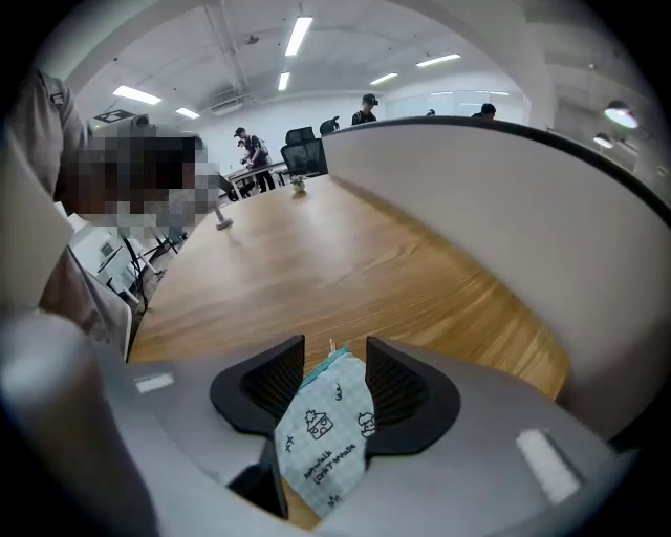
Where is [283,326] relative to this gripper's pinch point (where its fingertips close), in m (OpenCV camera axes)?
(-0.070, 0.043, 0.114)

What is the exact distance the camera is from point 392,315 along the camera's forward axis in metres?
0.209

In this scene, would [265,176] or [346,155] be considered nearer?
[346,155]

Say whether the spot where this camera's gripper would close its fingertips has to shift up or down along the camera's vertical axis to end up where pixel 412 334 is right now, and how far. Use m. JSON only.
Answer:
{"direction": "down", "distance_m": 0.040}

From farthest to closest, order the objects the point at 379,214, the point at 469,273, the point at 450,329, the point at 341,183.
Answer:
the point at 341,183, the point at 379,214, the point at 469,273, the point at 450,329

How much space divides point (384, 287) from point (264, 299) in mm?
208

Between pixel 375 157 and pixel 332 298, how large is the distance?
47.2 cm

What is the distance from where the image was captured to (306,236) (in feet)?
1.313

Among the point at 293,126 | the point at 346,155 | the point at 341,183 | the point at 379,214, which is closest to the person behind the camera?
the point at 379,214

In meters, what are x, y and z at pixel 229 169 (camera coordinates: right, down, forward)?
(-3.607, -3.171, 4.320)

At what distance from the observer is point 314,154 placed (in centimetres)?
163.7

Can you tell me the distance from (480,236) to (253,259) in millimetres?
488

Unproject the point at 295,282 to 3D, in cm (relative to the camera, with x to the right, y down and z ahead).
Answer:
(-7.4, 3.7, 28.6)

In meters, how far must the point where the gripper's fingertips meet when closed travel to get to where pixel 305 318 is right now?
0.130

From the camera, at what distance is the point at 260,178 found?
310.5 cm

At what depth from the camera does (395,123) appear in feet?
1.038

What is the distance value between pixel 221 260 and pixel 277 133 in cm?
606.3

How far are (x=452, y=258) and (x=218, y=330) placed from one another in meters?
0.451

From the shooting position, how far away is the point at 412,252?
0.986 ft

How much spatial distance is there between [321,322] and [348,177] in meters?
0.685

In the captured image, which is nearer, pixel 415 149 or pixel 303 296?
pixel 303 296

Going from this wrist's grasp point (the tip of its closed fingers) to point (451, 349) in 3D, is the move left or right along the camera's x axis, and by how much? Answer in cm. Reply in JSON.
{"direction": "right", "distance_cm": 15.0}

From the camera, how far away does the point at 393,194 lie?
0.445 meters

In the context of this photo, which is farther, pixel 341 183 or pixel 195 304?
pixel 341 183

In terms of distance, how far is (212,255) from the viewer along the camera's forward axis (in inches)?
16.37

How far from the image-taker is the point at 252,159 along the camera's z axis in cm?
272.0

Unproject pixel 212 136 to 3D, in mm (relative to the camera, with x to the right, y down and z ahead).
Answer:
(-3964, -4059, 3488)
